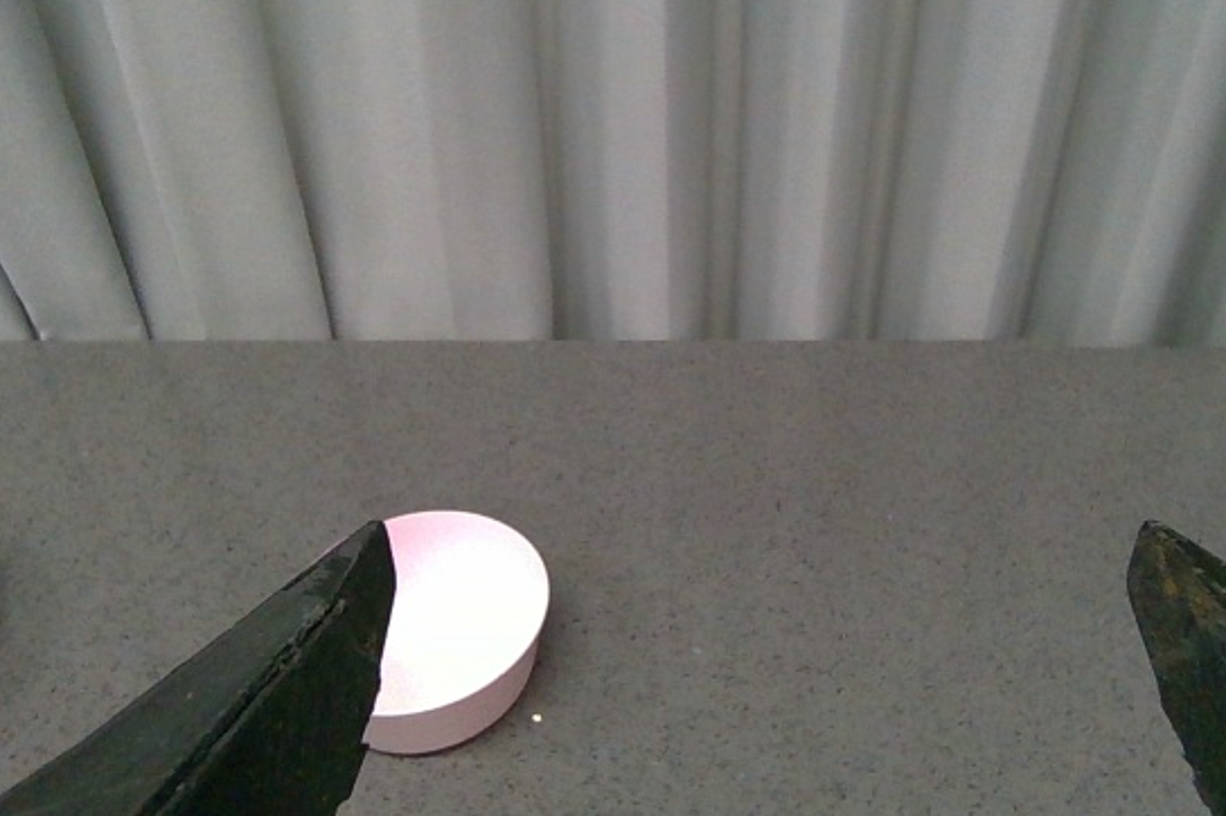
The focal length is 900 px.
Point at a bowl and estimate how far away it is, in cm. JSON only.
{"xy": [463, 632], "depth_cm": 45.5}
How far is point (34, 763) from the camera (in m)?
0.39
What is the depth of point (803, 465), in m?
0.57
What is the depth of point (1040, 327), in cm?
77.4
